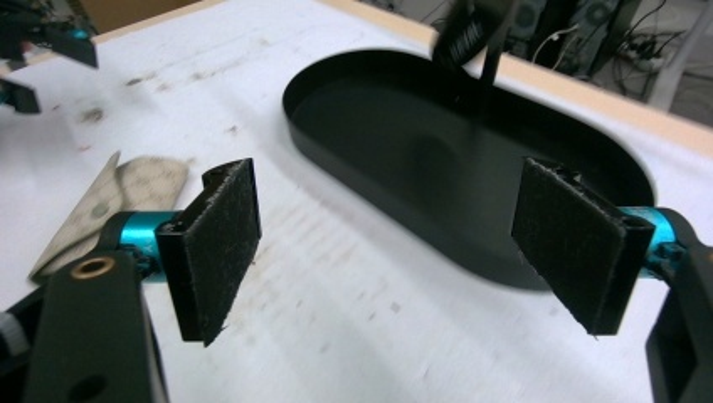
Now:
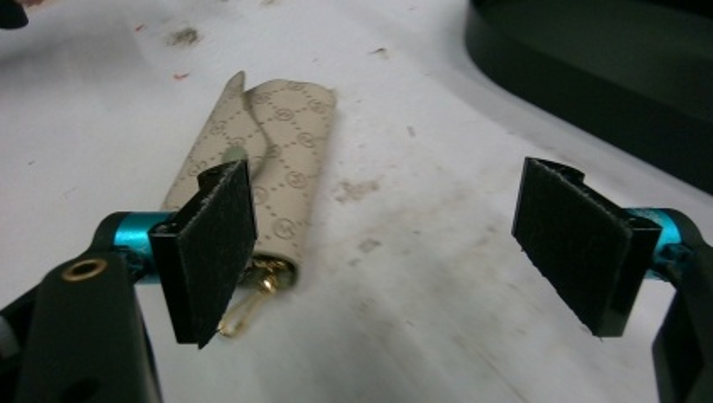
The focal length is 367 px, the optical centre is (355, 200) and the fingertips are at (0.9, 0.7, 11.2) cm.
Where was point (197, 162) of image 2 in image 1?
[78, 214]
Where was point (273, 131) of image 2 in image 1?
[132, 193]
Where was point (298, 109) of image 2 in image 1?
[153, 178]
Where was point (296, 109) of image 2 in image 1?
[152, 178]
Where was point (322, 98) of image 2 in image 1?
[173, 169]
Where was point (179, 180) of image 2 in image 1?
[64, 227]
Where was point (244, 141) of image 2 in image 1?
[109, 201]
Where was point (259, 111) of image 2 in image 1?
[125, 180]
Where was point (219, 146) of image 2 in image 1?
[93, 204]
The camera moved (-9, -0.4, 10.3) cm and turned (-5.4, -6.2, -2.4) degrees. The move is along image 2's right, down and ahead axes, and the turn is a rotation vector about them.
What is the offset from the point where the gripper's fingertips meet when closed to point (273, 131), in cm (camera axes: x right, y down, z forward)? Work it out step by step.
Match in image 1: (132, 193)
Lens distortion: small
With the camera's turn undone = (132, 193) rotated by (5.4, 6.2, 2.4) degrees = (183, 151)
Shift in x = 183 − 273 = -90 px
Pixels from centre = 183 − 355 = -172 px
Depth = (focal length × move right − pixels from centre × move ahead) ÷ shift = (367 × (-9) − (-172) × 10.3) ÷ (-90) = (-3303 − (-1771.6)) ÷ (-90) = -1531.4 ÷ (-90) = 17.0 cm
Right of the camera = (x − centre x) × depth ÷ focal length = (273 − 355) × 17.0 ÷ 367 = -3.8 cm
Down from the camera = (y − centre y) × depth ÷ focal length = (131 − 200) × 17.0 ÷ 367 = -3.2 cm
Offset = (right, down, depth) − fingertips = (-3.8, -3.2, 17.0) − (0.9, 0.7, 11.2) = (-4.7, -3.9, 5.8) cm
Would closing now pinch that exact spot? no
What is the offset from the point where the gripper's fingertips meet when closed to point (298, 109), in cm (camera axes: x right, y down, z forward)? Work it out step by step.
Match in image 1: (153, 178)
Lens distortion: small
With the camera's turn undone = (153, 178) rotated by (5.4, 6.2, 2.4) degrees = (202, 138)
Shift in x = 202 − 298 = -96 px
Pixels from centre = 202 − 355 = -153 px
Depth = (focal length × move right − pixels from centre × move ahead) ÷ shift = (367 × (-9) − (-153) × 10.3) ÷ (-96) = (-3303 − (-1575.9)) ÷ (-96) = -1727.1 ÷ (-96) = 18.0 cm
Right of the camera = (x − centre x) × depth ÷ focal length = (298 − 355) × 18.0 ÷ 367 = -2.8 cm
Down from the camera = (y − centre y) × depth ÷ focal length = (109 − 200) × 18.0 ÷ 367 = -4.5 cm
Offset = (right, down, depth) − fingertips = (-2.8, -4.5, 18.0) − (0.9, 0.7, 11.2) = (-3.7, -5.2, 6.8) cm
Would closing now pinch that exact spot? no
